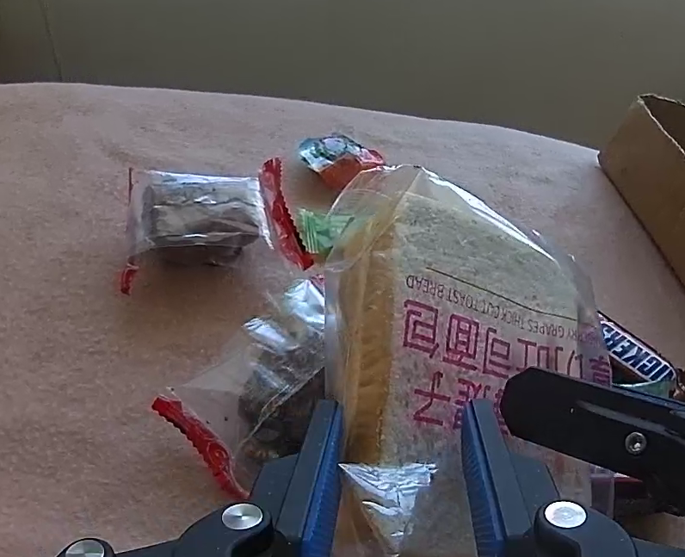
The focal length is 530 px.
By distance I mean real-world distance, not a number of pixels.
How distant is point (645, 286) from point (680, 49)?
730 mm

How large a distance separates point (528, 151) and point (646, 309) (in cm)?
13.7

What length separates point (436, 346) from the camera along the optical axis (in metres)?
0.129

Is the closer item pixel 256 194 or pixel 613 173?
pixel 256 194

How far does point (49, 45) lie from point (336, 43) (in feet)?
1.324

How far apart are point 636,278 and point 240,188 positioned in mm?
224

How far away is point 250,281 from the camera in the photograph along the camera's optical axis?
0.704 ft

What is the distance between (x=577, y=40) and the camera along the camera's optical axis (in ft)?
2.316

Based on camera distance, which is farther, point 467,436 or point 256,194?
point 256,194

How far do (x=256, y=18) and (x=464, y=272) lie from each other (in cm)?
61.0

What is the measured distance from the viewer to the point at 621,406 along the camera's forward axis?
0.355 ft

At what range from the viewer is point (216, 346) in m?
0.190

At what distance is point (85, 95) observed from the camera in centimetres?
27.3

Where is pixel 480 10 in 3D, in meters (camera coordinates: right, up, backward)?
(0.185, 0.378, -0.659)

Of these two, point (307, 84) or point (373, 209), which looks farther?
point (307, 84)

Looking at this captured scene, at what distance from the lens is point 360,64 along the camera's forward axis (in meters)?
0.706

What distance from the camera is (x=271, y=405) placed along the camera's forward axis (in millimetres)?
155

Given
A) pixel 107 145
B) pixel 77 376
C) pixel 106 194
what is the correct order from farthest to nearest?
pixel 107 145 → pixel 106 194 → pixel 77 376

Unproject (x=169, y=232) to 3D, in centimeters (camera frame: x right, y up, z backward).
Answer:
(-6.3, 1.6, -18.5)

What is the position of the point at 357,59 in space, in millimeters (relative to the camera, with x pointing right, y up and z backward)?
(15, 305, -698)

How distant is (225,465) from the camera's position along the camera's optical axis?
0.154 m

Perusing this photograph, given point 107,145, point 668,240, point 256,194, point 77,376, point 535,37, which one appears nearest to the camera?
point 77,376

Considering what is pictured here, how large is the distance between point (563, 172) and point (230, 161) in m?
0.216
